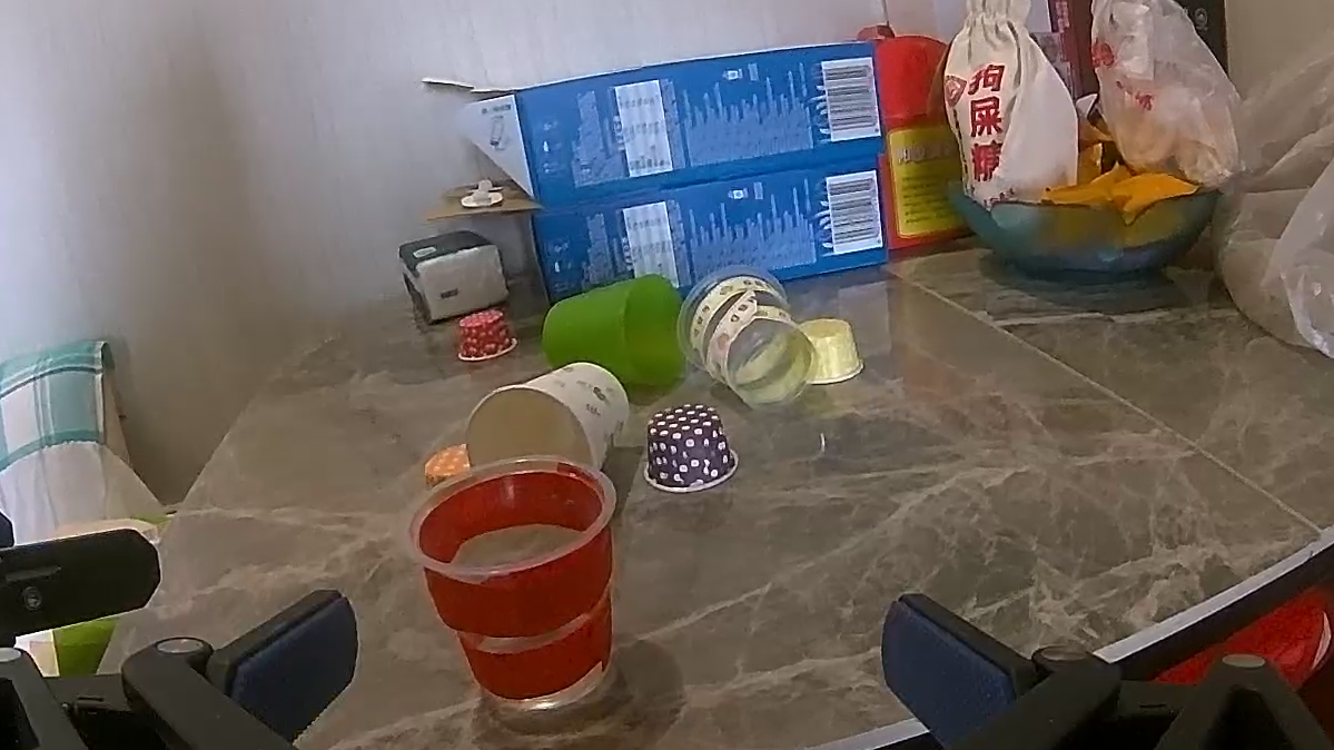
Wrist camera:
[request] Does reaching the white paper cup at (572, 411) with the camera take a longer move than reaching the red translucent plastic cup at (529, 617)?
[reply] Yes.
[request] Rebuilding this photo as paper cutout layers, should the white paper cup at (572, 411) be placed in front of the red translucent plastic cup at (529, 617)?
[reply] No.
